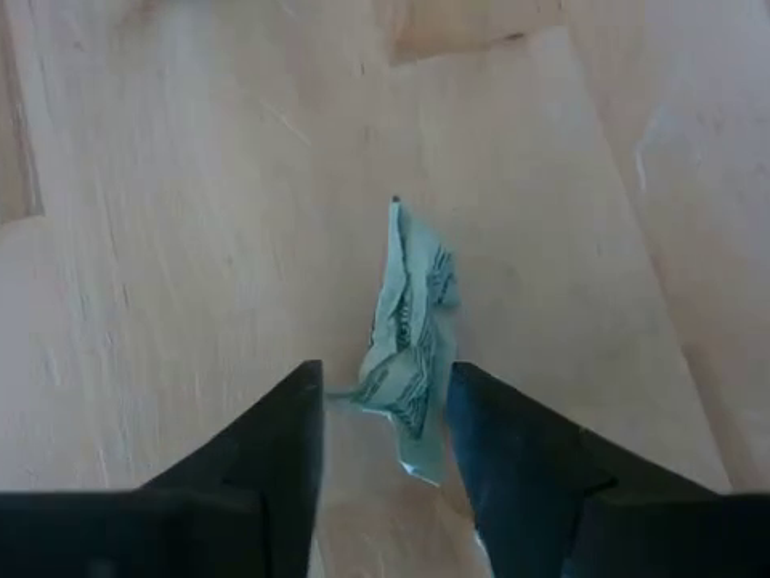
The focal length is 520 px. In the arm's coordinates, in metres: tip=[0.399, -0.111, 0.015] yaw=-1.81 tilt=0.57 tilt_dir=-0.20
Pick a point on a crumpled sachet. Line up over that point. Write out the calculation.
Crumpled sachet: pixel (397, 400)
Going straight down, the gripper lands at: (389, 384)
Offset right in the picture ≈ 0.001 m
Offset up in the picture ≈ -0.004 m
Picture right, in the arm's axes = (cos(yaw), sin(yaw)) = (cos(-1.81), sin(-1.81)) = (-0.237, -0.972)
Picture up, in the arm's axes = (-sin(yaw), cos(yaw)) = (0.972, -0.237)
Move = offset right × picture right + offset up × picture up = 0.001 × (-0.237, -0.972) + (-0.004) × (0.972, -0.237) = (-0.004, 0.000) m
Goal = tip + move = (0.399, -0.111) + (-0.004, 0.000) = (0.395, -0.111) m
Length of the move = √((-0.004)² + 0.000²) = 0.004 m
Lined up before the move (within 0.02 m)? 0.004 < 0.02, so yes
